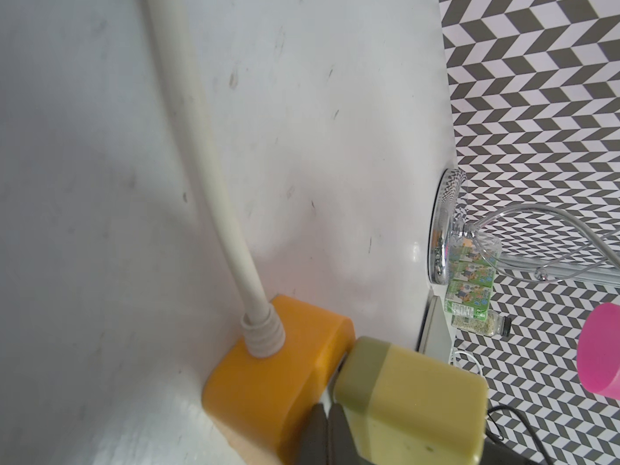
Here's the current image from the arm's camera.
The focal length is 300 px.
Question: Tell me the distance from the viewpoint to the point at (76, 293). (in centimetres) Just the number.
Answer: 6.2

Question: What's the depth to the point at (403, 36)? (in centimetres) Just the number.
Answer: 22.6

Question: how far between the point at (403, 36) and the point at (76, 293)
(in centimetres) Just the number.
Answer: 25.2

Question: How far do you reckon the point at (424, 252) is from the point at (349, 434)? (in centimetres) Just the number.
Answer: 31.8

